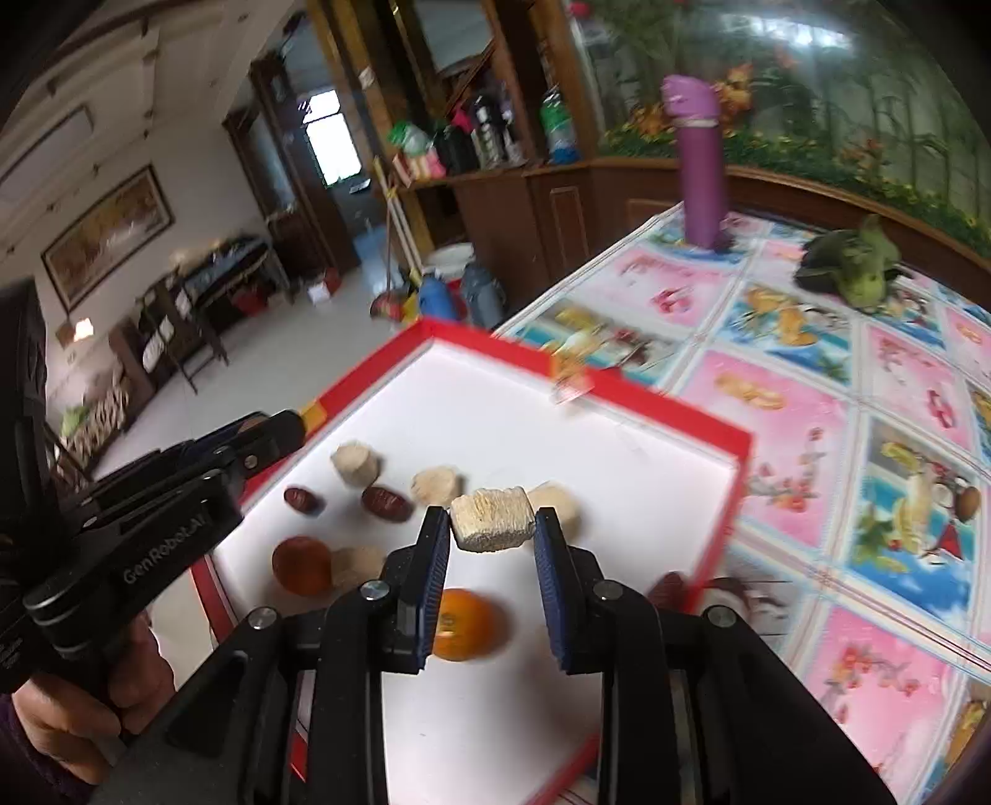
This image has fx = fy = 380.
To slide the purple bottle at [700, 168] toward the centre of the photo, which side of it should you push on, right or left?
right

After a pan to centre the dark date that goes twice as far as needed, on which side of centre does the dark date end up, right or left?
left

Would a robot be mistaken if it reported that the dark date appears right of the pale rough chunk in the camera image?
no

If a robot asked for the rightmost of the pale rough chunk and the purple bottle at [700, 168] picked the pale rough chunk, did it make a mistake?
yes

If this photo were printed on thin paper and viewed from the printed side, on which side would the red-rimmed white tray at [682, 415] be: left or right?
right

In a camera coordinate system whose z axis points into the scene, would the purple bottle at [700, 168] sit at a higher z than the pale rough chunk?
yes

